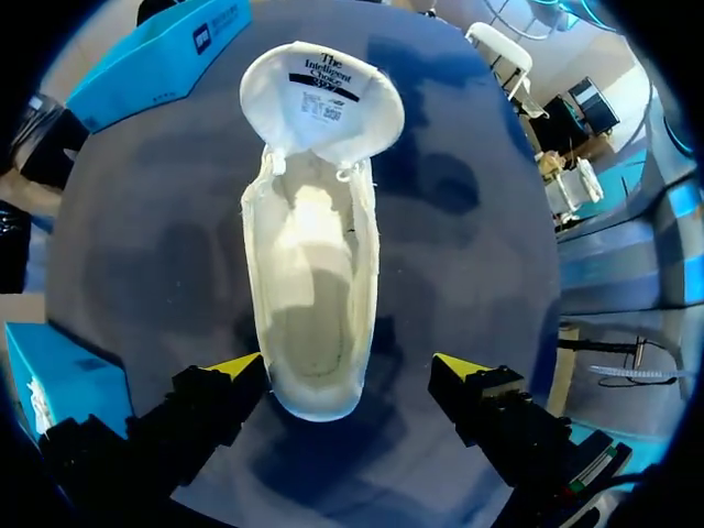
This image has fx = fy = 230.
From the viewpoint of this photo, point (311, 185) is 21.7 cm away.
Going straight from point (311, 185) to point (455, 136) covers 23.4 cm.
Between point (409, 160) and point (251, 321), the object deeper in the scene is point (409, 160).
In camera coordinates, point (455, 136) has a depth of 27.8 cm.
